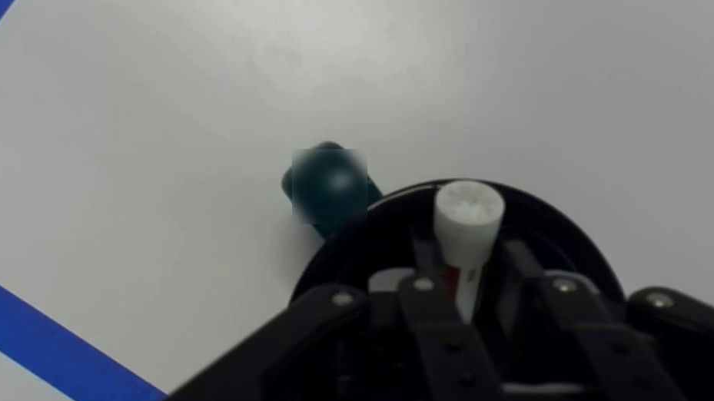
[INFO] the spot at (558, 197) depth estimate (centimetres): 26.0
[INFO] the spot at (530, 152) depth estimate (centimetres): 26.2
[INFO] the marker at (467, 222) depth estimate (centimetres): 15.1
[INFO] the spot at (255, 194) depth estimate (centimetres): 26.0
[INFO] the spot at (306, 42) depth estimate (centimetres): 26.7
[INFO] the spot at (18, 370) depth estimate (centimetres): 25.2
